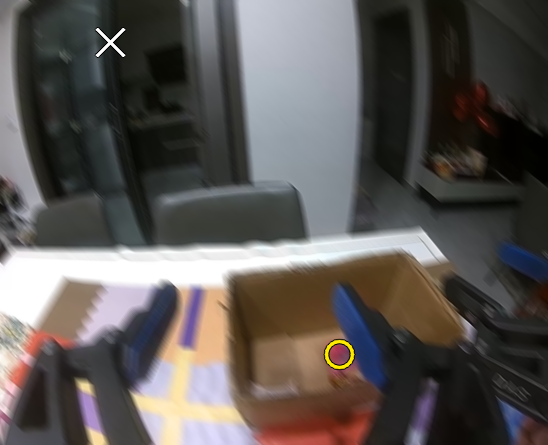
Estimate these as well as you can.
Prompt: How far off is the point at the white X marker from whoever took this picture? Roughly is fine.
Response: 84 centimeters.

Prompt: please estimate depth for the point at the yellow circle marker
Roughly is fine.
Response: 31 centimeters.

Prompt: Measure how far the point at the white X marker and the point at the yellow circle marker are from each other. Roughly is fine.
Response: 165 centimeters.

